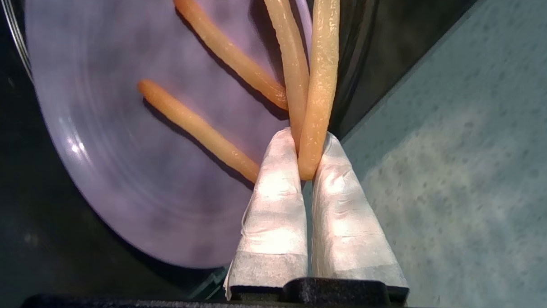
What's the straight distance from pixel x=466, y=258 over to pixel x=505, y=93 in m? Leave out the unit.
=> 0.10
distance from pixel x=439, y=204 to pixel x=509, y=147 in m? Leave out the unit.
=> 0.05
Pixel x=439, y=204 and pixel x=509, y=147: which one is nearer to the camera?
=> pixel x=509, y=147
